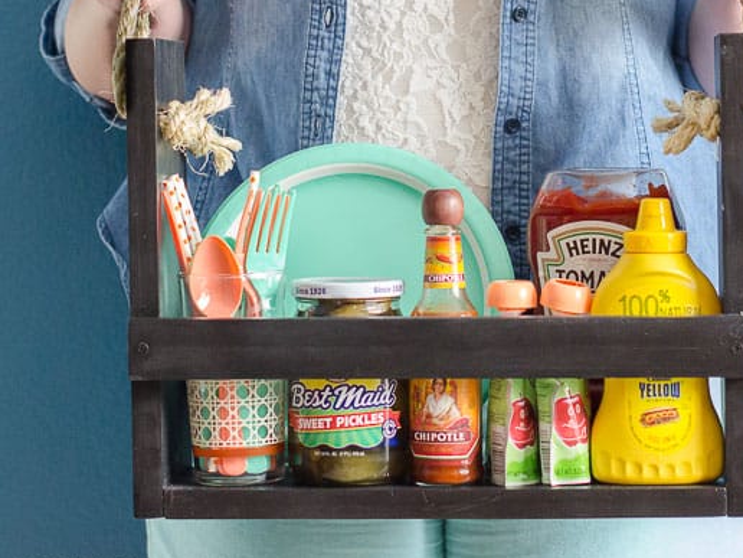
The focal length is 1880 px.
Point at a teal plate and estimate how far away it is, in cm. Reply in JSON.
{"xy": [370, 218], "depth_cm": 134.3}
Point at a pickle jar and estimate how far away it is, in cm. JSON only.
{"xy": [347, 405], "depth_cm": 120.7}
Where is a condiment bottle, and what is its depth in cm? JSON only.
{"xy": [439, 394], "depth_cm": 121.4}
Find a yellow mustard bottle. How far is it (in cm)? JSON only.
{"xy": [657, 405], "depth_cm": 119.6}
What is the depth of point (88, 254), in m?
1.676
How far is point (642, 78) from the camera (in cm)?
140.9
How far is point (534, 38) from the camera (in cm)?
138.3
